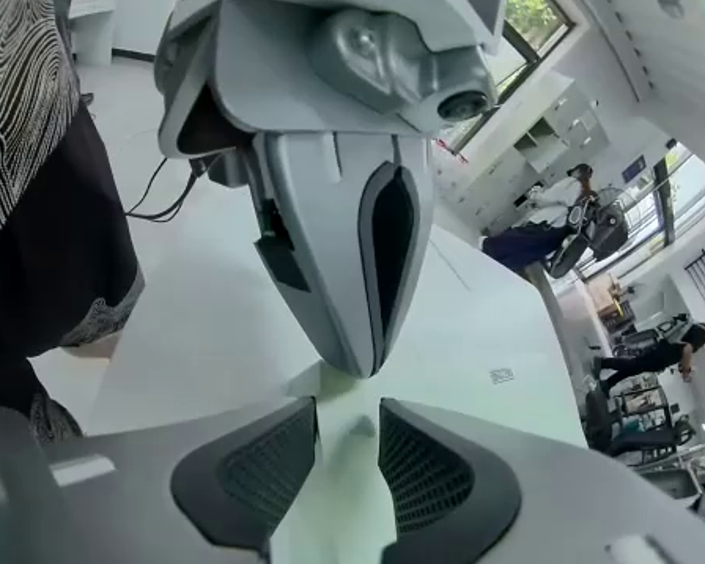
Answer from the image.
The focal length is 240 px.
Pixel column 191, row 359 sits 13.1 centimeters from the camera.
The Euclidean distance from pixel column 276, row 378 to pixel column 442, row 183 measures 293.2 centimeters.
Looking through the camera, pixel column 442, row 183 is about 258.1 centimeters away.
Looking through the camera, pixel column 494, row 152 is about 208.3 centimeters away.
